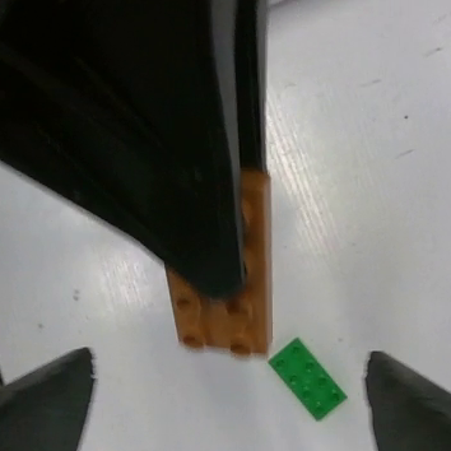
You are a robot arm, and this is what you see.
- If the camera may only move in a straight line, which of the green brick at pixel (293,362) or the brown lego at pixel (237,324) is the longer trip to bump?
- The green brick.
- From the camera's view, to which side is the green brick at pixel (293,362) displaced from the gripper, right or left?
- Right.
